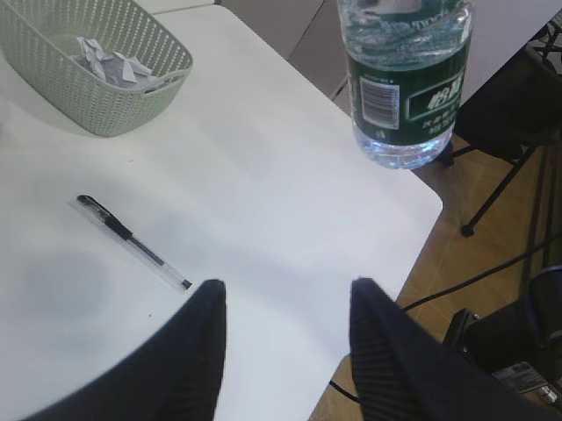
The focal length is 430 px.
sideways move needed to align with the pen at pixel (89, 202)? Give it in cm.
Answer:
20.5 left
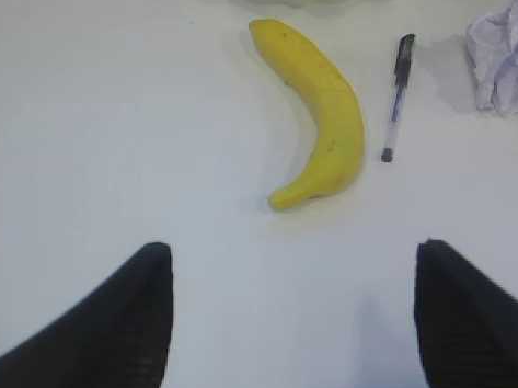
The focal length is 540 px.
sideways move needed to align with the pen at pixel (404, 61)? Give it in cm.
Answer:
10.4 right
